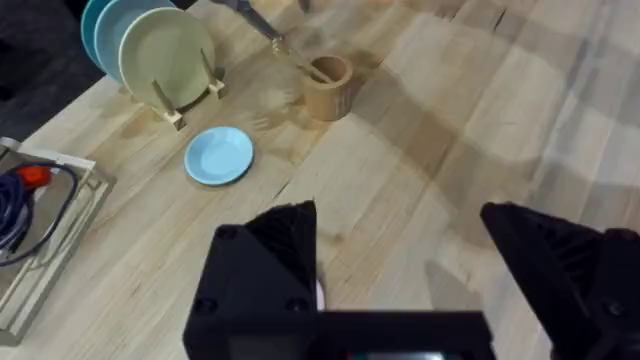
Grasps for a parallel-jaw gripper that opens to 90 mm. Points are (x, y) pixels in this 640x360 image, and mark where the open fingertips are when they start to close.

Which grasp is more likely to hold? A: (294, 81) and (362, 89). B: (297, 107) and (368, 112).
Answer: A

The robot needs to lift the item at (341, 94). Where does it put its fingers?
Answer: [[294, 85], [361, 83]]

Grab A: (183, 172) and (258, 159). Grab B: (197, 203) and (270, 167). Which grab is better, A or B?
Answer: A

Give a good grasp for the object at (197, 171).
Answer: [[184, 175], [255, 142]]

